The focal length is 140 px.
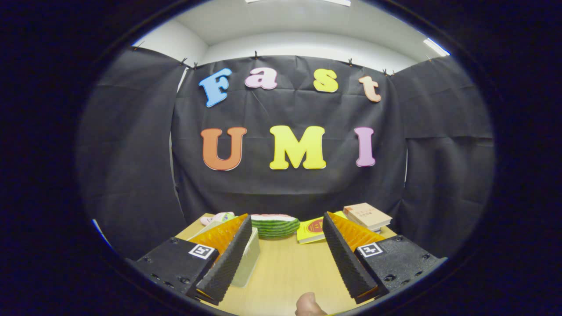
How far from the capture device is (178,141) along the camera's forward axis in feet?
2.814

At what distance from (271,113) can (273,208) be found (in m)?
0.731

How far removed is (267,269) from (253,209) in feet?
1.767

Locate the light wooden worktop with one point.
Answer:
(285, 272)

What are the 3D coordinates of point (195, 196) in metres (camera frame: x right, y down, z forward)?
(-0.679, 0.281, 0.901)

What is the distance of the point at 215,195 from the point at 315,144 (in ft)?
2.594

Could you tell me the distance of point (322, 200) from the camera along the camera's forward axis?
0.915 meters

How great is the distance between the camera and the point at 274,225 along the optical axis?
23.67 inches

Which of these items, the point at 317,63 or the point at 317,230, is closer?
the point at 317,230

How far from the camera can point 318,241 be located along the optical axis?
1.984 feet

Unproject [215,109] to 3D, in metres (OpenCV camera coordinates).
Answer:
(-0.523, -0.469, 0.915)

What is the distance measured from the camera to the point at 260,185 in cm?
90.9

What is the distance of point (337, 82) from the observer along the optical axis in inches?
36.86

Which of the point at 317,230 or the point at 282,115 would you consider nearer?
the point at 317,230

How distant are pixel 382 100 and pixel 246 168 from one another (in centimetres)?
127.6

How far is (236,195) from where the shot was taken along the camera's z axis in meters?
0.902

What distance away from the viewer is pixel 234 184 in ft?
2.965
